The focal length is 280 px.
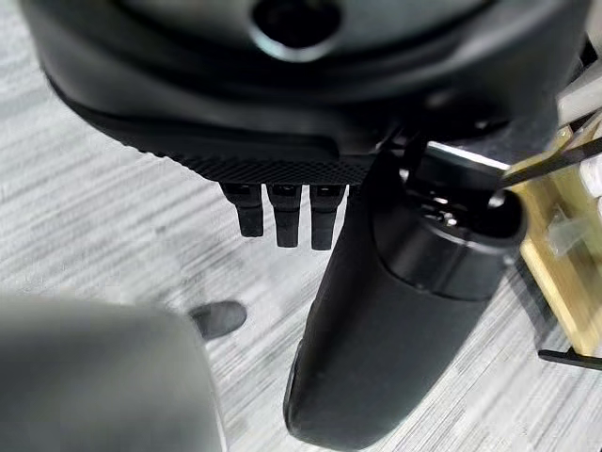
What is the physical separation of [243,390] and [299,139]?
0.585 m

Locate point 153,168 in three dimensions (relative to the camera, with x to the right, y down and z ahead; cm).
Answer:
(-29.3, -12.6, 52.0)

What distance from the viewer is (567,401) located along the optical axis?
87.8 centimetres

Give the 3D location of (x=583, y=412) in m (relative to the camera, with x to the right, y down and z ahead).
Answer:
(0.870, 0.567, 0.909)

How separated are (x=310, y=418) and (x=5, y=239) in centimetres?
60.7

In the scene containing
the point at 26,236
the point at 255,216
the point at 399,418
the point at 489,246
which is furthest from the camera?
the point at 26,236

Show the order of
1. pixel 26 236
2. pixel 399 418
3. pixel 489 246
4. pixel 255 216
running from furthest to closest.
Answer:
pixel 26 236 > pixel 255 216 > pixel 399 418 > pixel 489 246

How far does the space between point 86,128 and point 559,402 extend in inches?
54.37

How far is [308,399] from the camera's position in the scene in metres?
0.081

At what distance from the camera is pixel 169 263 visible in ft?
1.681

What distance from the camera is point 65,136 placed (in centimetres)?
48.2

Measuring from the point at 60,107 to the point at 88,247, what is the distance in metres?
0.243

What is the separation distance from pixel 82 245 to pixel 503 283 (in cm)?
98.0

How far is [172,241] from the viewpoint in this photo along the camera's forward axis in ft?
1.695

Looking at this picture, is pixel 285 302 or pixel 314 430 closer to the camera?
pixel 314 430

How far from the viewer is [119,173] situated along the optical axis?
0.503m

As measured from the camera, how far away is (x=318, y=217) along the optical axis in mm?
158

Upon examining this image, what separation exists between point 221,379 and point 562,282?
84.3cm

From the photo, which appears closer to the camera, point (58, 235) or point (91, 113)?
point (91, 113)

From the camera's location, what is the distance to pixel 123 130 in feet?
0.203

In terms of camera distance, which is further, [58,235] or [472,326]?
[58,235]

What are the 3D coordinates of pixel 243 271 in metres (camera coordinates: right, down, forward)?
(-0.139, 0.066, 0.551)

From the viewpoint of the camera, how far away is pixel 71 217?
47.6cm
